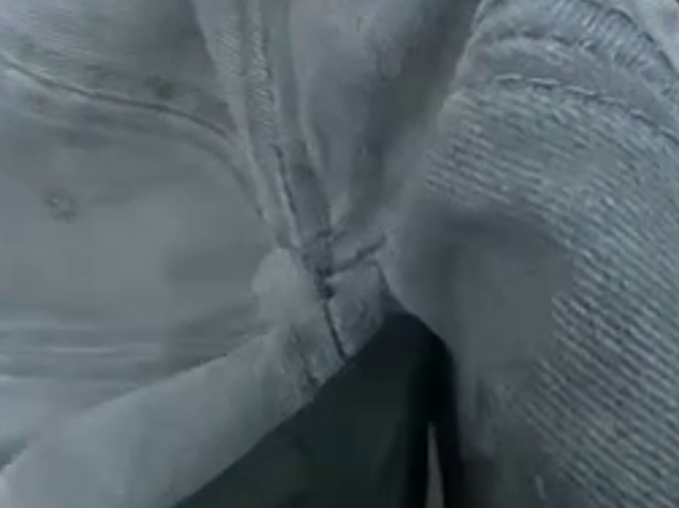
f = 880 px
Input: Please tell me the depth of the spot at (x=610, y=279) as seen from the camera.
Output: It's roughly 0.076 metres from the lens.
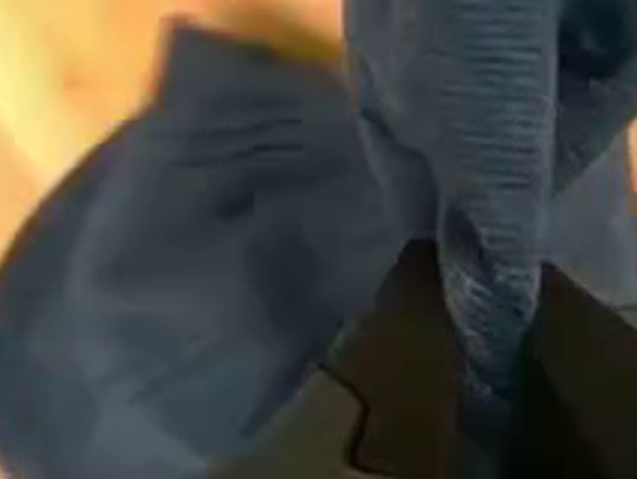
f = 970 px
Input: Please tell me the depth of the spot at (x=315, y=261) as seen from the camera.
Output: It's roughly 0.342 metres from the lens.
